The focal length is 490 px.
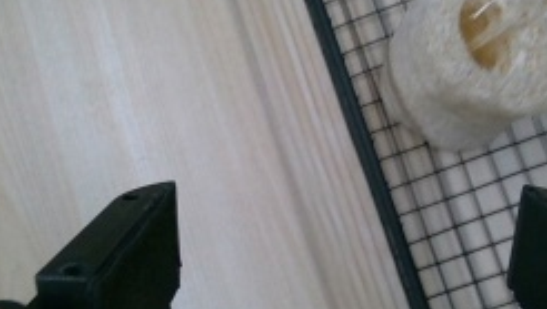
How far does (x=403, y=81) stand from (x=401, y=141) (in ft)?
0.151

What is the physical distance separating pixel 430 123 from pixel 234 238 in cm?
10.1

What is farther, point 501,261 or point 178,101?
point 178,101

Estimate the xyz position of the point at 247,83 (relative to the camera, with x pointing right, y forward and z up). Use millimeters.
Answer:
(-12, 232, 34)

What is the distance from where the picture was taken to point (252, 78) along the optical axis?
0.232m

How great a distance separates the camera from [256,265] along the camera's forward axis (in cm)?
22.1

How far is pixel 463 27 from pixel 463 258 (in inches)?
4.30

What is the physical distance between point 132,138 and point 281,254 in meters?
0.090

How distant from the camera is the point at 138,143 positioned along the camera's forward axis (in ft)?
0.773

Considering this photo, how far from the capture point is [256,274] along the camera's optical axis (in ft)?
0.724

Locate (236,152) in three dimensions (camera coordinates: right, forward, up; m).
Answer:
(-0.017, 0.229, 0.001)

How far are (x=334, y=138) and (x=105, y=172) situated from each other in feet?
0.363

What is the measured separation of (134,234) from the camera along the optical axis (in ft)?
0.259

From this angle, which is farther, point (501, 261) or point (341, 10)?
point (341, 10)

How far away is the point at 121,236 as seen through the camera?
0.076m

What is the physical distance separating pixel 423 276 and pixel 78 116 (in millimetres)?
180

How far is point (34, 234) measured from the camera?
237 mm

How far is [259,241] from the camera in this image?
0.222 meters

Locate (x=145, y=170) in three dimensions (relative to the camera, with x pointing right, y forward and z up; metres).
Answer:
(-0.061, 0.234, -0.008)

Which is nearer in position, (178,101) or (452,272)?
(452,272)

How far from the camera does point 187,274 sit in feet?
0.738
